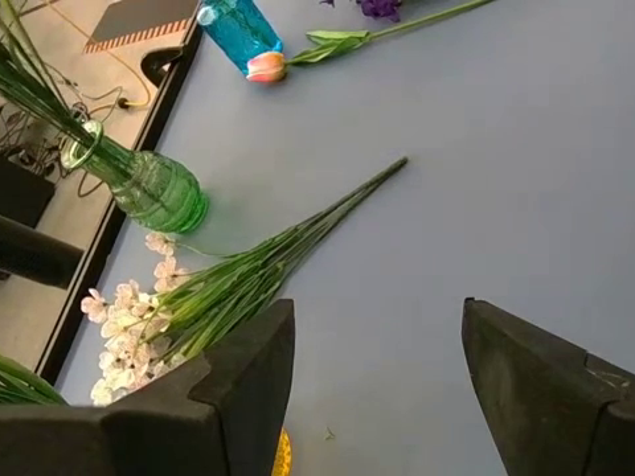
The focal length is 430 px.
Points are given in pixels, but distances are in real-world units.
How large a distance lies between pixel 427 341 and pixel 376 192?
13.7cm

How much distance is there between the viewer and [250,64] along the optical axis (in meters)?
0.496

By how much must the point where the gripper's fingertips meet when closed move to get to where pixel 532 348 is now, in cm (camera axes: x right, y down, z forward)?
(2.2, 0.0, -3.5)

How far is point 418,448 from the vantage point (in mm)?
270

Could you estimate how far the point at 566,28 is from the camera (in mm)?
339

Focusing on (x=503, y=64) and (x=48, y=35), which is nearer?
(x=503, y=64)

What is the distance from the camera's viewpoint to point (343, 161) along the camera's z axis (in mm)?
401

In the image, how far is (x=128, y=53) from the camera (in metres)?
2.866

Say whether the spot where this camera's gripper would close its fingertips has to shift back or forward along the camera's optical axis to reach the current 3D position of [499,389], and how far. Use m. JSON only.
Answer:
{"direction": "back", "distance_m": 0.025}

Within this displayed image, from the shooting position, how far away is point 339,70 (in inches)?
18.03

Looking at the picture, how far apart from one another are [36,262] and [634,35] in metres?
1.474

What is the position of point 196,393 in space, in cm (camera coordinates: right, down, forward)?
(-1.7, 2.2, 6.2)

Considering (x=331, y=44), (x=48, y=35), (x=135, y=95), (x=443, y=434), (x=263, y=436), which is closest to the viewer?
(x=263, y=436)

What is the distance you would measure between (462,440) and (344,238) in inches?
7.00

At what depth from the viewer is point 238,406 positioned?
67 mm

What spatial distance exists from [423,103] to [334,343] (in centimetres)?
22.5

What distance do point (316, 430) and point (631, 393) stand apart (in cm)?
28.0

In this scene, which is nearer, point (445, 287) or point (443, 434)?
point (443, 434)

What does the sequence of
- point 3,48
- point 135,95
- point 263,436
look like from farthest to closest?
1. point 135,95
2. point 3,48
3. point 263,436

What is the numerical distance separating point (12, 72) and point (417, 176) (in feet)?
1.008

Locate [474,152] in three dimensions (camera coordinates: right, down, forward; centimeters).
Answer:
(12.6, -6.8, 33.7)

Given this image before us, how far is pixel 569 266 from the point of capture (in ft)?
0.878

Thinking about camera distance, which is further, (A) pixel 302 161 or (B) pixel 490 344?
(A) pixel 302 161

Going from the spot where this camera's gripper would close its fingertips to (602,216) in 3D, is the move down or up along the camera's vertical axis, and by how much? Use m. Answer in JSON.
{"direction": "up", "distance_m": 0.034}

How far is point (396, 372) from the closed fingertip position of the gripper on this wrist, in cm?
20.7

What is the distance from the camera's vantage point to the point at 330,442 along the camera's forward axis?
0.301m

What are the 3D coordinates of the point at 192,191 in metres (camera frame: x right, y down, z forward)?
(-0.128, -0.048, 0.450)
